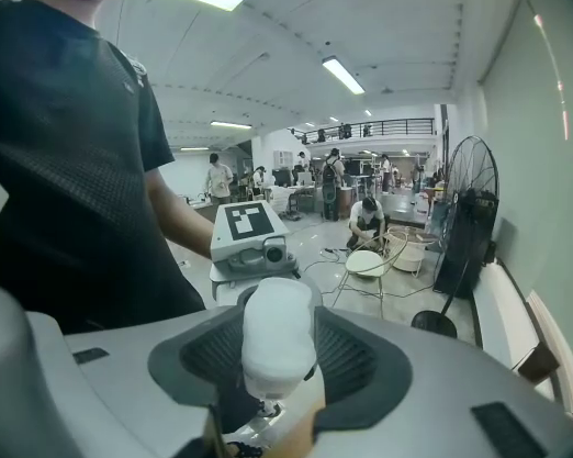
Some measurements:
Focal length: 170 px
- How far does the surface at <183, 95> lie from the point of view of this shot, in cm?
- 236.3 centimetres
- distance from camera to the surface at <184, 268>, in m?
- 2.205 metres
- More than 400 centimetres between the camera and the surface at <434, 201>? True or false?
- false
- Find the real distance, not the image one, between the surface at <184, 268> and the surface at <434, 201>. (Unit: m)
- 4.037 metres
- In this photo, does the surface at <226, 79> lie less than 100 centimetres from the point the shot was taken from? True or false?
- false
